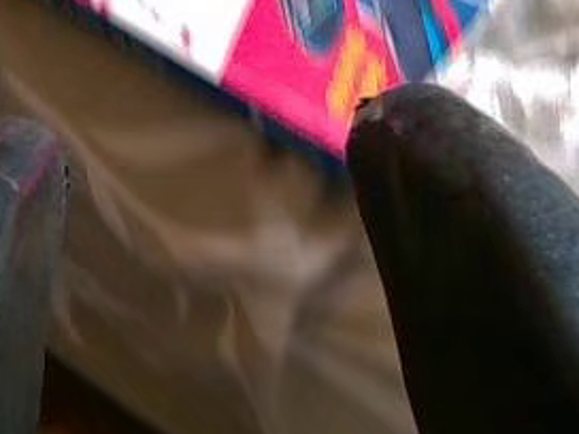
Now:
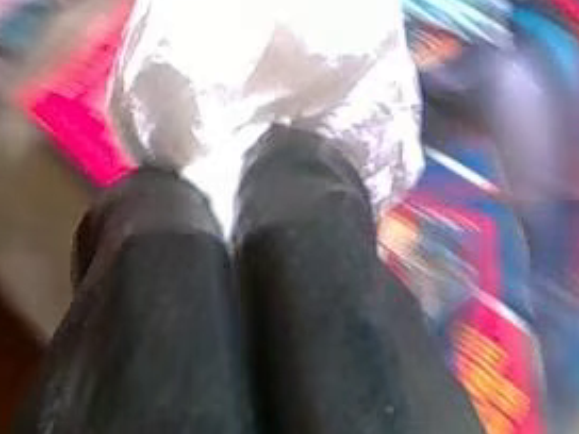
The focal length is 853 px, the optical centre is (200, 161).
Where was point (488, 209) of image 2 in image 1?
out of view
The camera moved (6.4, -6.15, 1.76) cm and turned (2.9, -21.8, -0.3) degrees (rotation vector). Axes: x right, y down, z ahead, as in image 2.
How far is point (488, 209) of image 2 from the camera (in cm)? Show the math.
Match in image 1: out of view, so can't triangulate
Depth ~ 19.9 cm
